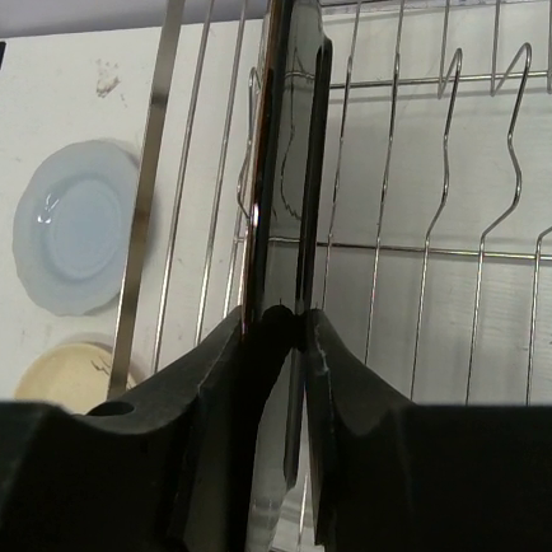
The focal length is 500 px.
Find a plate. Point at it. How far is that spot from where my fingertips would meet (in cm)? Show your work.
Where the fingertips would meet: pixel (278, 320), depth ≈ 14.9 cm
Plate: pixel (74, 211), depth ≈ 43.1 cm
Ahead = object depth - fingertip depth = 43.1 - 14.9 = 28.2 cm
Right of the fingertips ≈ -18.9 cm
Down from the fingertips ≈ -6.2 cm
Total distance = √(ahead² + right² + down²) = √(28.2² + (-18.9)² + (-6.2)²) = 34.5 cm
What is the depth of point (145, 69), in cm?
43.3
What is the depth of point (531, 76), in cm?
31.0
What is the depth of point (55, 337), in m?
0.432
